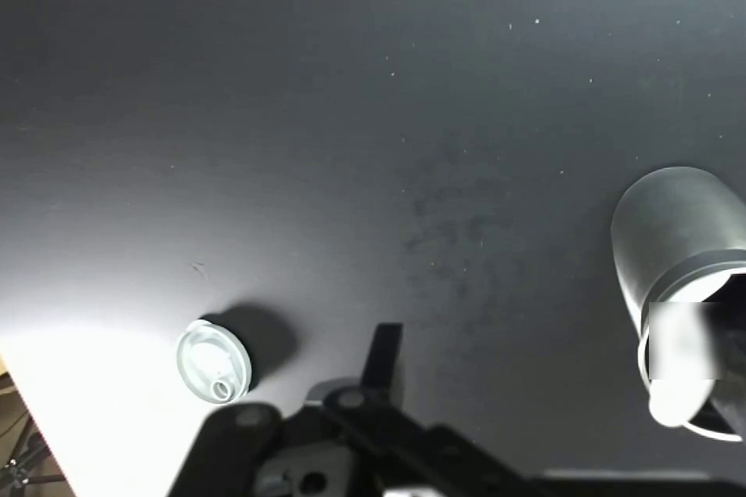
From the image, the width of the small pale lid seen at <211, 357> is estimated at 3.6 inches.
The small pale lid seen at <211, 357> sits 23.6 inches from the camera.
